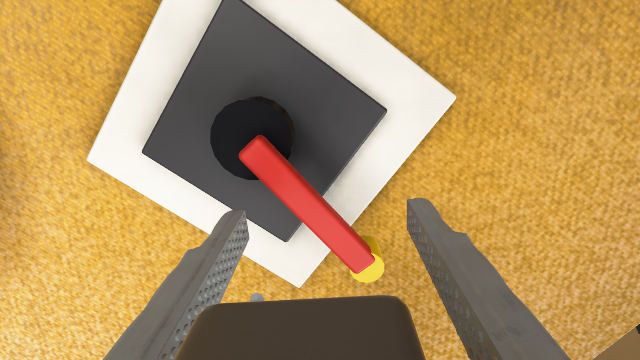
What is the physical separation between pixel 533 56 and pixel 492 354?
184 mm

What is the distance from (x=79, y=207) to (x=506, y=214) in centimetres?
30.1

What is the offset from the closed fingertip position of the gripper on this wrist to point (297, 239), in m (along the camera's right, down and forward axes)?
(-0.019, 0.022, 0.062)

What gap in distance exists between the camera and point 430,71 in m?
0.198

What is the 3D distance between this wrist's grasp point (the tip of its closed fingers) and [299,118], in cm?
6.4

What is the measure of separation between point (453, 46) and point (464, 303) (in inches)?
6.14

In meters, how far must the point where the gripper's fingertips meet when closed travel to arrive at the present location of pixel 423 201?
0.048

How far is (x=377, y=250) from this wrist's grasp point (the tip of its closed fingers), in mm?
43

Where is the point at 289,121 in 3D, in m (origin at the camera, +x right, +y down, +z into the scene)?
(-0.017, -0.032, 0.179)

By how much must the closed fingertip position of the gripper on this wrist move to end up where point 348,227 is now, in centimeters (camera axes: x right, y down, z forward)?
(1.3, 0.6, 1.4)

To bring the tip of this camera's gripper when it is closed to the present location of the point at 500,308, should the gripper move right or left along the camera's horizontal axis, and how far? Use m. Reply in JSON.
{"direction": "right", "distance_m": 0.044}

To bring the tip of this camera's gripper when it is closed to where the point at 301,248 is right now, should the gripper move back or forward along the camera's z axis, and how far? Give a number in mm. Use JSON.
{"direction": "forward", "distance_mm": 64}

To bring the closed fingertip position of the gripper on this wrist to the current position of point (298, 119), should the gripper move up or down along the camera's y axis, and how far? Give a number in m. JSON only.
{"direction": "up", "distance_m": 0.056}

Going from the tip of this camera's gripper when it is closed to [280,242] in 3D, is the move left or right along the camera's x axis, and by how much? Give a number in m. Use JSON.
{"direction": "left", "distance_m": 0.031}

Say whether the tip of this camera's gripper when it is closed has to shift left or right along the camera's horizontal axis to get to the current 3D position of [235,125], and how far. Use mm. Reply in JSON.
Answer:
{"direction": "left", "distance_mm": 47}

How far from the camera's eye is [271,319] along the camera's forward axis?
0.045 m

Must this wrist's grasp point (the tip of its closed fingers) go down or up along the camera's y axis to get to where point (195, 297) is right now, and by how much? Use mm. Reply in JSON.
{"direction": "down", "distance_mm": 17}

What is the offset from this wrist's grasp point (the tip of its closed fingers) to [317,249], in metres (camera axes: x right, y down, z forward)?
(-0.005, 0.029, 0.064)

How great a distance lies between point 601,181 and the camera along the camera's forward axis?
0.715 feet

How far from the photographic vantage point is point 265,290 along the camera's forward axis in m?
0.253
